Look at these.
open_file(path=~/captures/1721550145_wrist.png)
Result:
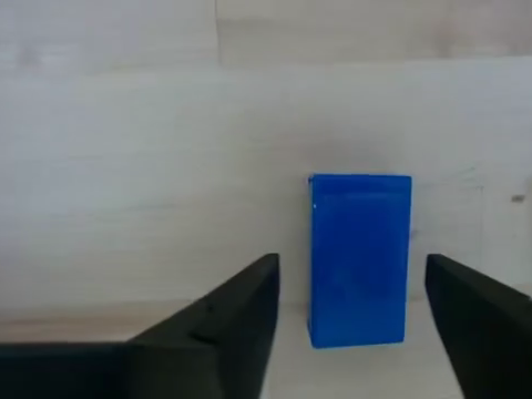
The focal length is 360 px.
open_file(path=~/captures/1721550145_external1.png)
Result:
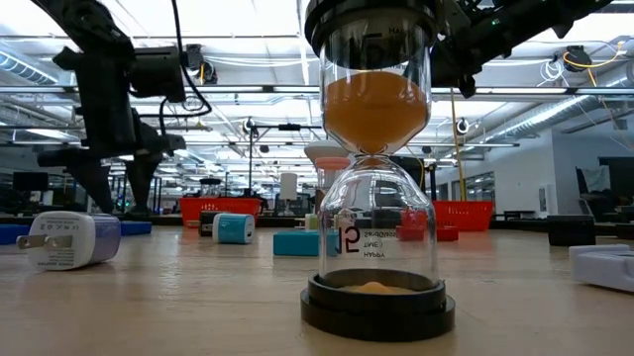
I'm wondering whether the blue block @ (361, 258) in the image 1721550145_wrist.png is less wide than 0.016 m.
no
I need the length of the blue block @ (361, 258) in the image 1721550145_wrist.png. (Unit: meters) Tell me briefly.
Roughly 0.056 m.
